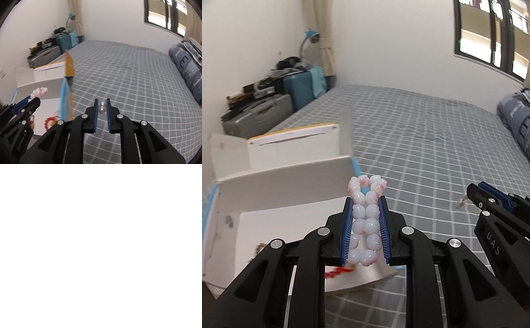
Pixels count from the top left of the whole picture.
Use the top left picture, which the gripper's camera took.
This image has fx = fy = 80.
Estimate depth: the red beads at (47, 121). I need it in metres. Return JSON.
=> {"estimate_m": 0.243}
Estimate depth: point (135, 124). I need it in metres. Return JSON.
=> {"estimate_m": 0.066}
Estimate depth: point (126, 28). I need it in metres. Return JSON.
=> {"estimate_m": 0.875}
